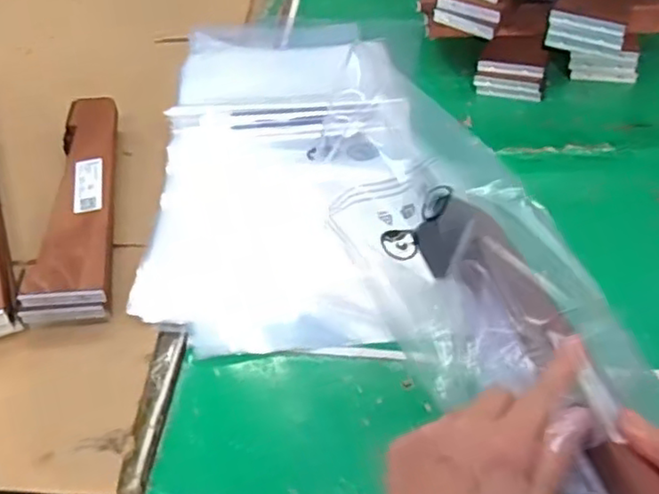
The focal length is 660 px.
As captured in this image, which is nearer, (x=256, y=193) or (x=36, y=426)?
(x=36, y=426)

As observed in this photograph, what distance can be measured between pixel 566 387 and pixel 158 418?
13.76 inches

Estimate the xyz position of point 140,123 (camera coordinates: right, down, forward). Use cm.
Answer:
(-23.5, -15.5, 80.8)

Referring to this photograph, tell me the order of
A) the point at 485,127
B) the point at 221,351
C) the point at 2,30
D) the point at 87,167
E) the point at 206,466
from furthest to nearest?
the point at 2,30, the point at 485,127, the point at 87,167, the point at 221,351, the point at 206,466

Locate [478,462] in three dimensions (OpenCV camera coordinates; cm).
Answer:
(7.4, 10.7, 33.6)

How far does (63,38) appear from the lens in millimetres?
903

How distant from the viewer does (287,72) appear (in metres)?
0.865

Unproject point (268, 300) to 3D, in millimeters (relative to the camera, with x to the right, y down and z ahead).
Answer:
(-60, 52, 639)

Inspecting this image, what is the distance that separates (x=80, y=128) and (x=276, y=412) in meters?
0.407

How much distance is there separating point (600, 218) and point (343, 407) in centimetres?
33.8

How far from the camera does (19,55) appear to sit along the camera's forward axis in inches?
34.87

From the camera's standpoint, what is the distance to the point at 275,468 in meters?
0.551

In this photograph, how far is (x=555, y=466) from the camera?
343 millimetres

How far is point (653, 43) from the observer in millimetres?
833

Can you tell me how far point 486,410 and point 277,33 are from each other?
2.313 feet

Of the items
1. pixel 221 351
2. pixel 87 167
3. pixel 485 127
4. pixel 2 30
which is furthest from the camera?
pixel 2 30

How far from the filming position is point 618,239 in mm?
683

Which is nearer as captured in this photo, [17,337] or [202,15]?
[17,337]

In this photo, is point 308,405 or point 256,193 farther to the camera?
point 256,193

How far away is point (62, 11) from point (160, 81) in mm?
236

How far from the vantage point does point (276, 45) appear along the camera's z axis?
907 mm

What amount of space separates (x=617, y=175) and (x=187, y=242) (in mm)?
459

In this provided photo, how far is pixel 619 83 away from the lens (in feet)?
2.671
